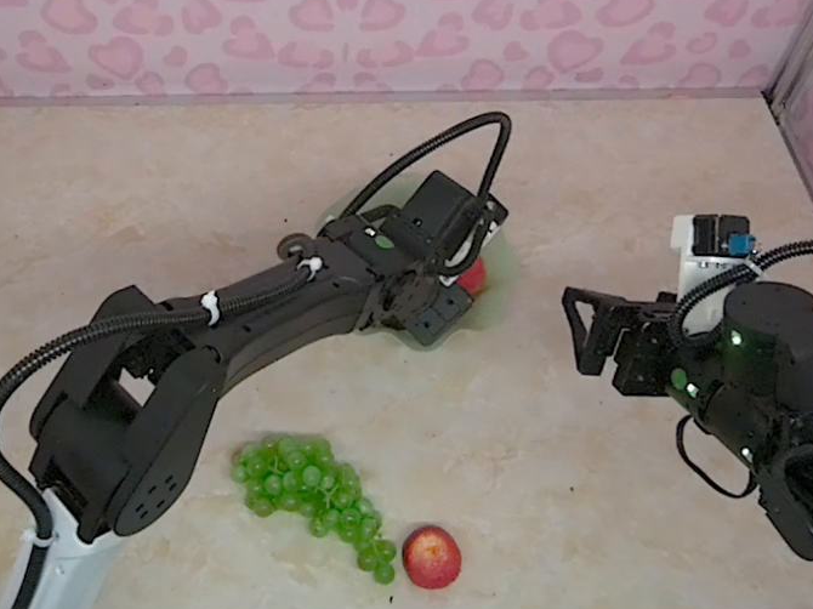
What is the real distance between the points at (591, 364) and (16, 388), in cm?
43.2
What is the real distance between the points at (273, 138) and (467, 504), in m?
0.518
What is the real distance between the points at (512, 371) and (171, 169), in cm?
48.8
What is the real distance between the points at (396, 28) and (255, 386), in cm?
49.9
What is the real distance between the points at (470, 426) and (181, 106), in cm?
57.5
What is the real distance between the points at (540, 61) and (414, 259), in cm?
61.8
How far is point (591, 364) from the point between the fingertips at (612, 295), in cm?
9.6
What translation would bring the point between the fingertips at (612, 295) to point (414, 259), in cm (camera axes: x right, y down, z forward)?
-17.6, -3.7, -6.5
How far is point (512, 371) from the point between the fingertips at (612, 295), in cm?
24.1
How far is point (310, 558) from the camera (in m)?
0.854
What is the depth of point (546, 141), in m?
1.193
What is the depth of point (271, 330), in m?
0.599
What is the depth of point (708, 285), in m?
0.634
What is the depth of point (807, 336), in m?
0.541
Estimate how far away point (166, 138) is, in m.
1.193
